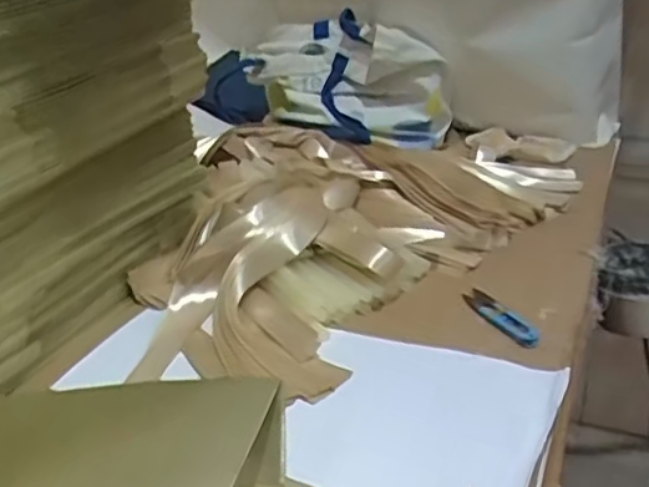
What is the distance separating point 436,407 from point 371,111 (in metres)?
0.54

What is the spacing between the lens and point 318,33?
1.07 meters

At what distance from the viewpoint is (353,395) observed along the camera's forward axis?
0.60 m

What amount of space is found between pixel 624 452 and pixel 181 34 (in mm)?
1253

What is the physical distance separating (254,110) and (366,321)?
538mm

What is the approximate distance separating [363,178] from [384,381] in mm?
351

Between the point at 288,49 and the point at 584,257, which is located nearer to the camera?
the point at 584,257

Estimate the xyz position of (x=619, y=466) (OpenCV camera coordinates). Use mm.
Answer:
(585, 442, 1452)

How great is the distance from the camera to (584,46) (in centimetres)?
105.6

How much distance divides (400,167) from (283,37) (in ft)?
1.02

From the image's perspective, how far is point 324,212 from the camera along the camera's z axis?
0.78 meters

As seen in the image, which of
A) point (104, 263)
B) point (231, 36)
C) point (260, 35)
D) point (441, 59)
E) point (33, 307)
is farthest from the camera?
point (231, 36)

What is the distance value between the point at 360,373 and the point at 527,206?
362 mm

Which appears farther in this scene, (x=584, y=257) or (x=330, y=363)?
(x=584, y=257)

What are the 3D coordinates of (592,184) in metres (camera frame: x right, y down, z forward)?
(0.364, -0.080, 0.987)

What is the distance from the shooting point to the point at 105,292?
712mm

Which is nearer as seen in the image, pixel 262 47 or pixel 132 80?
pixel 132 80

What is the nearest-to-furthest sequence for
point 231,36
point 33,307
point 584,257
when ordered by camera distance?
point 33,307, point 584,257, point 231,36

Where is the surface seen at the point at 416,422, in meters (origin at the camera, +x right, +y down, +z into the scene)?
(0.074, 0.145, 0.589)

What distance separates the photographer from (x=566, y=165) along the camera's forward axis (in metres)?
1.01

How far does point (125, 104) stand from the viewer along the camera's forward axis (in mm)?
684

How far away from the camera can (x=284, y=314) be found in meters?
0.68

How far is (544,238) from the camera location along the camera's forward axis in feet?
2.70
